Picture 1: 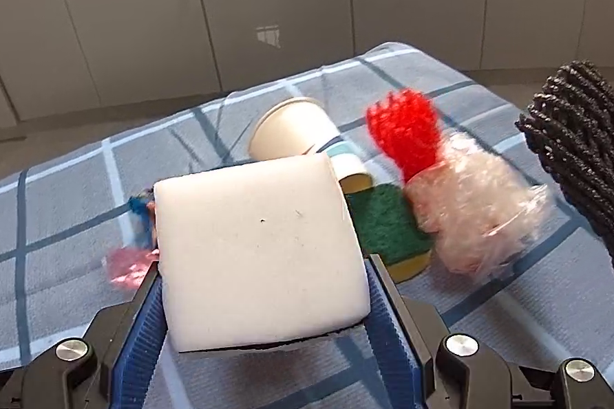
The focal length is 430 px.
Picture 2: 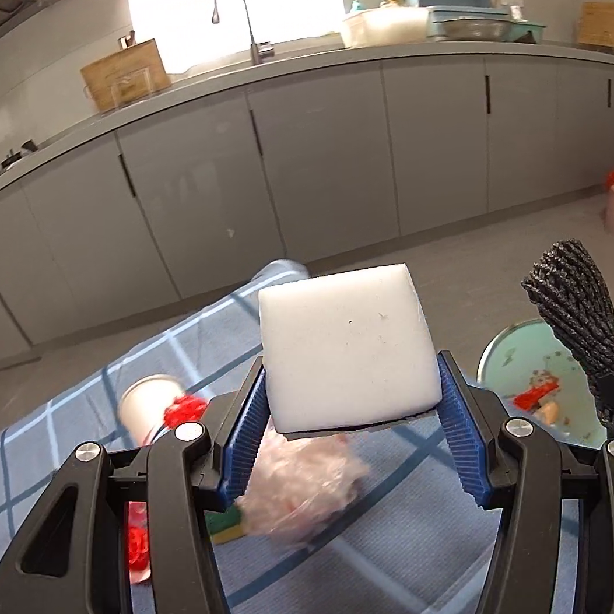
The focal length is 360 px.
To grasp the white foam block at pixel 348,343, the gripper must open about 2.2 inches.
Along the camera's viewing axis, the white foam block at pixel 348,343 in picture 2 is 4.5 inches out.
